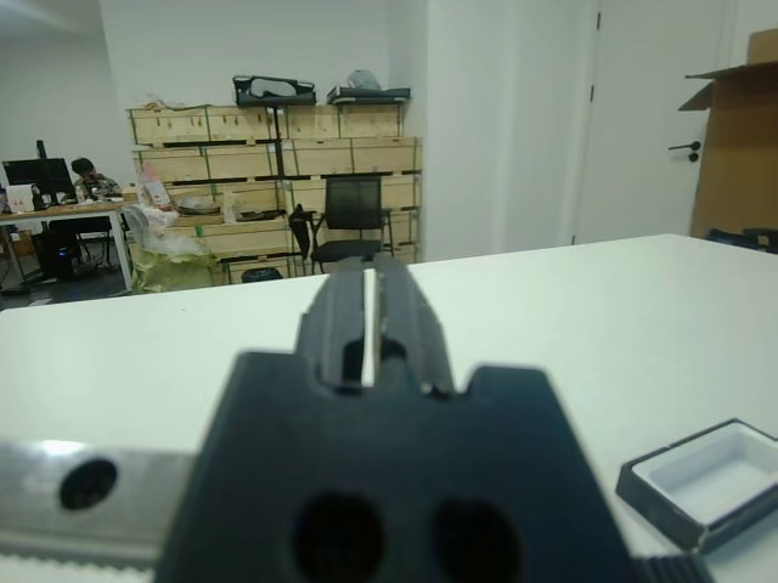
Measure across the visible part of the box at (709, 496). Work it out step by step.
True size ≈ 5.8 cm
Edge pixels: (685, 439), (727, 538)
Size in the image = √((727 - 685)² + (538 - 439)²) = 108 px
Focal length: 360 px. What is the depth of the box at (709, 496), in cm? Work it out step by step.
Distance = focal length × true size / size in the image = 360 × 5.8 / 108 = 19.3 cm
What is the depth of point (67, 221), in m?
3.21
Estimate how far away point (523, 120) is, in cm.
280.1
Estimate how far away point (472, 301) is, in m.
0.51
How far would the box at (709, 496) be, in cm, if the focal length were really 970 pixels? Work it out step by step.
Distance = focal length × true size / size in the image = 970 × 5.8 / 108 = 52.1 cm
